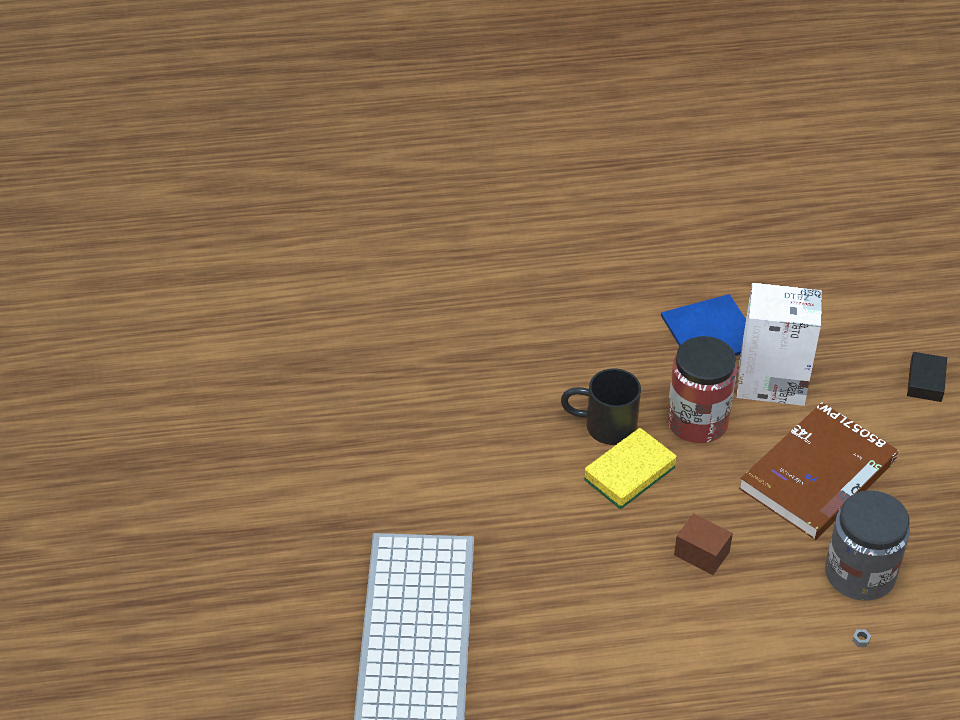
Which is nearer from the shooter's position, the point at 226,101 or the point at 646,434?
the point at 646,434

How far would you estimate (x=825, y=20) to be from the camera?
301.0 cm

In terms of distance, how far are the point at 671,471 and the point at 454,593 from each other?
0.355 meters

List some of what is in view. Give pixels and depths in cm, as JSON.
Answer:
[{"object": "keyboard", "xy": [416, 628], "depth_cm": 214.9}, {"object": "sponge", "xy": [630, 468], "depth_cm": 230.5}]

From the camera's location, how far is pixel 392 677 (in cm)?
210.2

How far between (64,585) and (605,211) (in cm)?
99.8

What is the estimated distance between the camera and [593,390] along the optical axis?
2362 millimetres

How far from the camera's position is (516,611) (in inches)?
85.94

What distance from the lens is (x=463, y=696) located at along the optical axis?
2.084 m

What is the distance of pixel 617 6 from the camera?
303.8 cm

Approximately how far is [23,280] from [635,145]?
96.8cm

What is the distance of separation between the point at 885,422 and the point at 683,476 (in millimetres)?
298

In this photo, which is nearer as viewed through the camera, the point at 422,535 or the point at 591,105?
the point at 422,535

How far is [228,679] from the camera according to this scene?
2.116 meters

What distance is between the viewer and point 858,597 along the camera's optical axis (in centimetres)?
218.3

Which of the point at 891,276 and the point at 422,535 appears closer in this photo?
the point at 422,535

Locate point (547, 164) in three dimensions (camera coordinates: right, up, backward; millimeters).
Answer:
(106, 307, -2756)

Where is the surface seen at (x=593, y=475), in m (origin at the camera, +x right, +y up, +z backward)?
(0.149, -0.151, -2.299)
